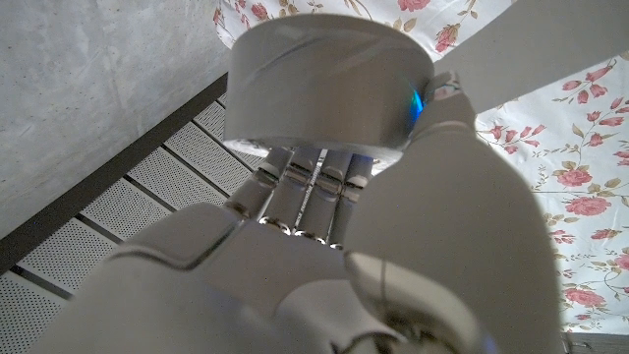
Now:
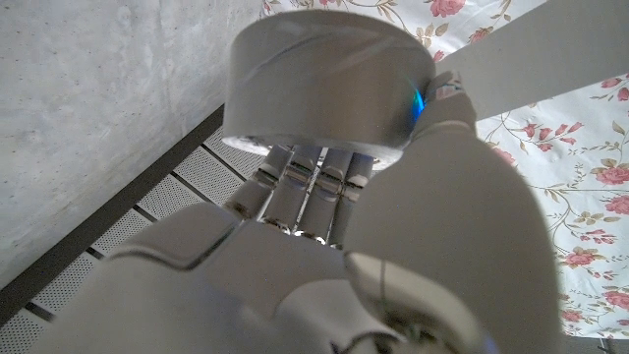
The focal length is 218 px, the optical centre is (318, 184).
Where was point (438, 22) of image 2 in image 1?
[406, 16]
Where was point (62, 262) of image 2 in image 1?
out of view
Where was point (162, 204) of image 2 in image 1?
[113, 212]
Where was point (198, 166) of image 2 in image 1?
[159, 170]
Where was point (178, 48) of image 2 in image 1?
[123, 34]
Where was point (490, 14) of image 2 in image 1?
[457, 10]
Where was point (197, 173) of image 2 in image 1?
[156, 177]
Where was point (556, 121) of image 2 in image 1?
[521, 123]
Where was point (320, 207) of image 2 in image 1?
moved
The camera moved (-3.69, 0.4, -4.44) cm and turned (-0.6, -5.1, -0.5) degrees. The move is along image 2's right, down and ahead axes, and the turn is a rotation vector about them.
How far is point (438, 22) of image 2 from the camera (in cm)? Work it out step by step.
In image 1: (406, 16)
Lens distortion: small, but non-square pixels can throw off triangulation
Estimated depth ≈ 46.1 cm
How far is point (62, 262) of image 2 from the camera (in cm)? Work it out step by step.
In image 1: out of view, so can't triangulate
Estimated depth ≈ 80.0 cm
